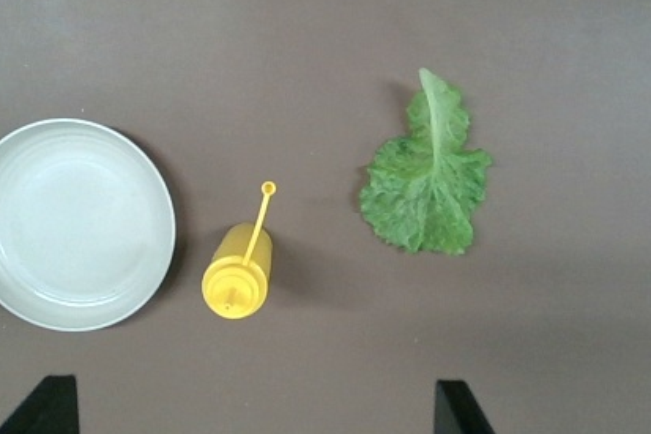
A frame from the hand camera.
1. How far apart sideways are the gripper tips and the lettuce leaf, and in what direction in centimeters?
13 cm to the right.
2. How much space is there between your fingertips and the yellow squeeze bottle in centimeters?
27 cm.
3. The lettuce leaf — how far ahead of the fingertips along the approach axis in centimeters?
39 cm.
